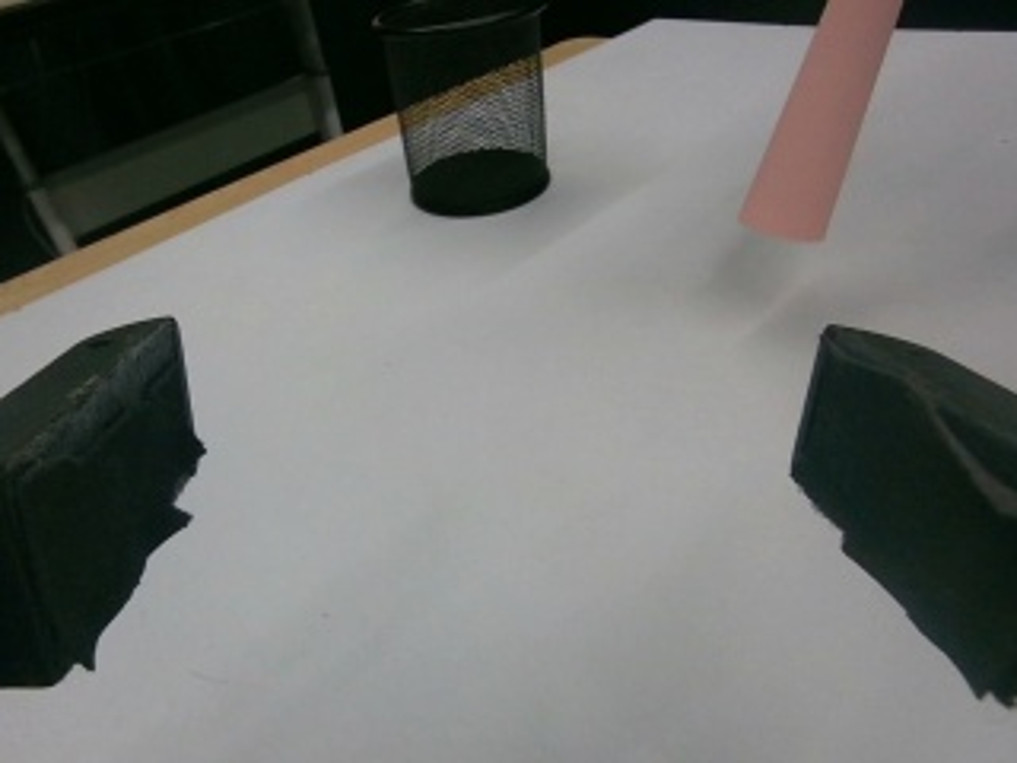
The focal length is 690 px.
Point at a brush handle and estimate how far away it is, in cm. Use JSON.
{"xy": [821, 119], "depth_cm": 22.7}
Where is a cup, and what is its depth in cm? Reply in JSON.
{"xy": [465, 103], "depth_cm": 34.9}
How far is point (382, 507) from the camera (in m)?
0.225
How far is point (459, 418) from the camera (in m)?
0.255
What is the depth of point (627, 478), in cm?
21.9
